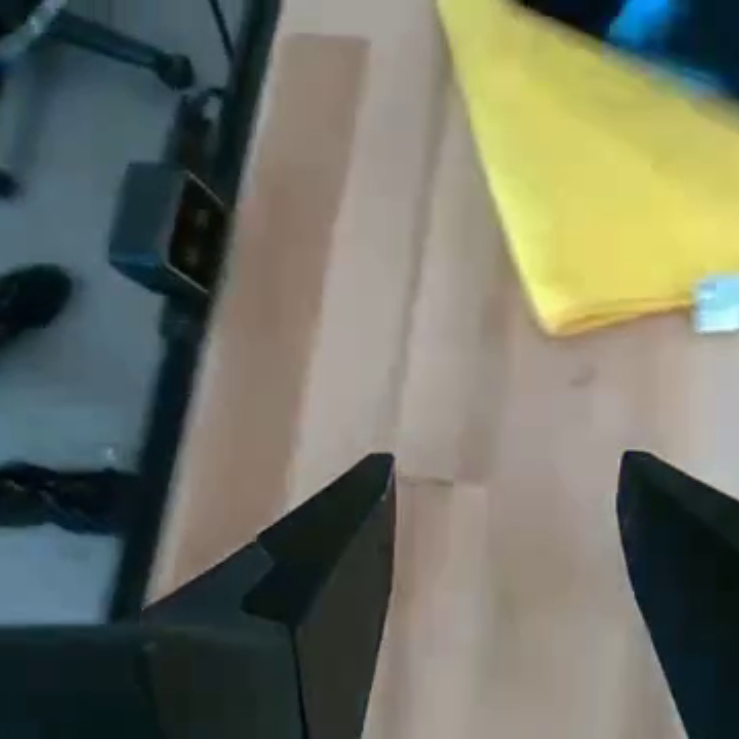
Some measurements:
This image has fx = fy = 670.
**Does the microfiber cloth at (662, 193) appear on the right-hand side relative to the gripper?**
Yes

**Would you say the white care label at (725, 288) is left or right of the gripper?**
right

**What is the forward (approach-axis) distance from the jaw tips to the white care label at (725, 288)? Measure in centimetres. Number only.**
19.3

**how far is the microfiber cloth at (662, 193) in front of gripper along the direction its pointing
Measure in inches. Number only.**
8.6

